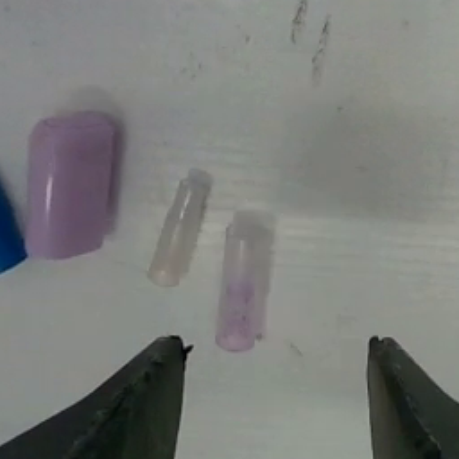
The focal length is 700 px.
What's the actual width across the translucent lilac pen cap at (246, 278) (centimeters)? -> Something like 1.4 cm.
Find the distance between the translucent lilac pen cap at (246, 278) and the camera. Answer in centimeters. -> It's roughly 21.8 cm from the lens.
